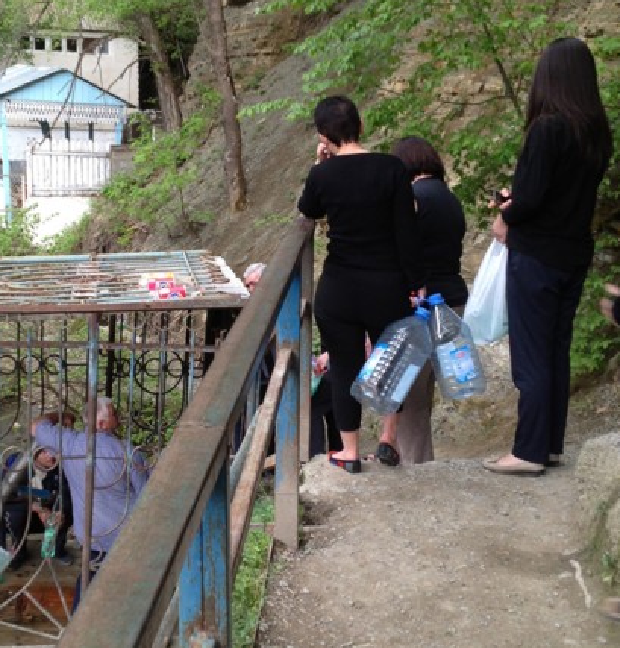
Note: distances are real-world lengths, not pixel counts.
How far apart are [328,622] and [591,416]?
374 centimetres

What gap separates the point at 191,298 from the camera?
5.91 meters

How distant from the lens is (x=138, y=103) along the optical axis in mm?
28506

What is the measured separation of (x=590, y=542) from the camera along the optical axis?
366cm

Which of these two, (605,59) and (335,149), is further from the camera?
(605,59)

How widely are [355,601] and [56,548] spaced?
4.62 metres

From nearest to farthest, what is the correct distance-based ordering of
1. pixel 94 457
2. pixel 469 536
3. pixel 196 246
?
pixel 469 536 < pixel 94 457 < pixel 196 246

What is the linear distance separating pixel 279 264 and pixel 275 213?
35.6 feet

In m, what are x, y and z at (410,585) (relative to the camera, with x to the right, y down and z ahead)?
(0.34, 0.89, 3.44)

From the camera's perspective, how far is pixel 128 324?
12679 millimetres

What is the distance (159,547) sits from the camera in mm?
1214

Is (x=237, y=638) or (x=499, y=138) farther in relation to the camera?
(x=499, y=138)

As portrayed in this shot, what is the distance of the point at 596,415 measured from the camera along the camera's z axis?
6518mm

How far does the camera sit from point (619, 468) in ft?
12.6

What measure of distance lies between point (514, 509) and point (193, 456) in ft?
9.21

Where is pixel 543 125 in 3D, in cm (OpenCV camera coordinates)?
(87, -74, 380)

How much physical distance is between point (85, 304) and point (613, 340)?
11.5 ft

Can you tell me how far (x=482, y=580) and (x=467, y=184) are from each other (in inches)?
146

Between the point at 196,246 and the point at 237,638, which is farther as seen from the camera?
the point at 196,246

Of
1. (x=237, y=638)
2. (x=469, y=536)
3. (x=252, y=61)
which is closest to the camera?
(x=237, y=638)

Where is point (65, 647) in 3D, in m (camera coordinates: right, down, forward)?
(-0.25, 0.33, 1.00)

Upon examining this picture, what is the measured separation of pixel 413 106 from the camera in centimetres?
698

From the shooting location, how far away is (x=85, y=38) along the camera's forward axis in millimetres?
26594
